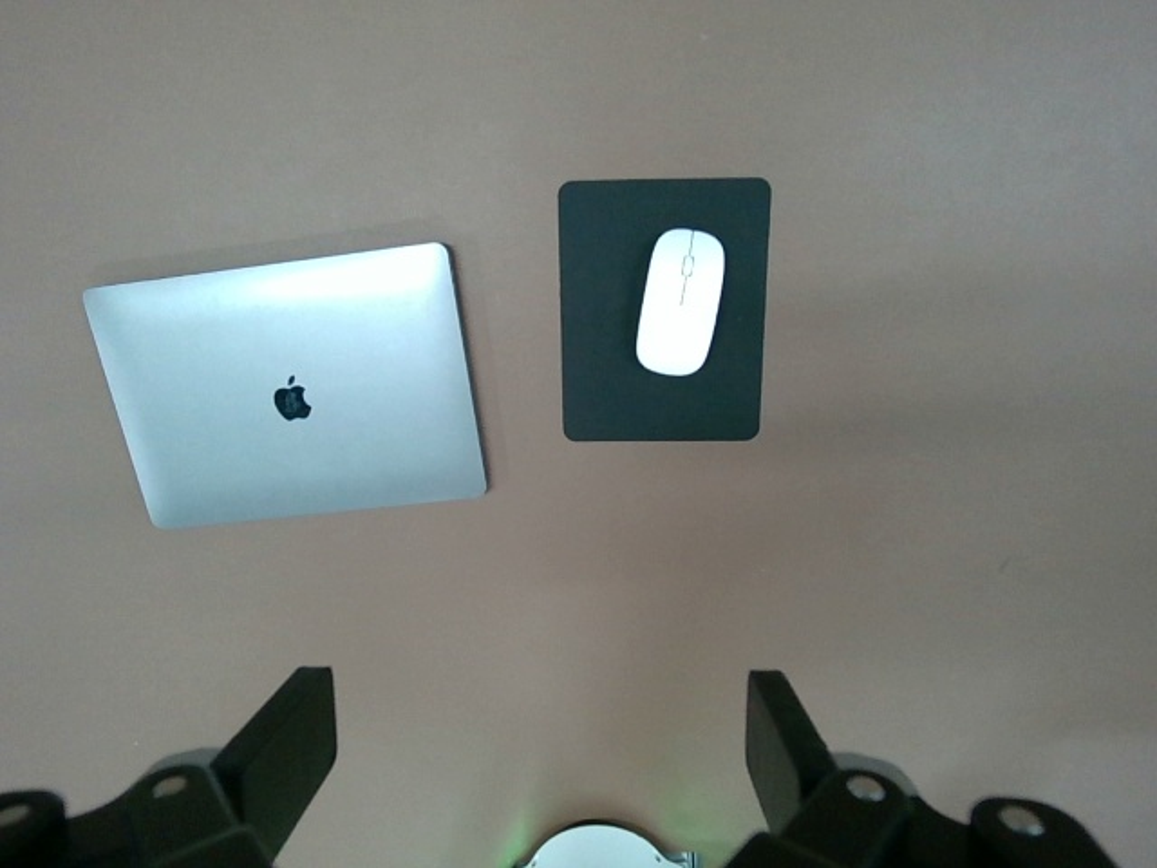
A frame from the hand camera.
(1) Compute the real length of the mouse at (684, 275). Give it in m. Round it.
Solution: 0.11 m
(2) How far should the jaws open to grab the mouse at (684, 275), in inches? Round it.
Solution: 2 in
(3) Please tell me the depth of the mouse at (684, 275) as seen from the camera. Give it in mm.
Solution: 533 mm
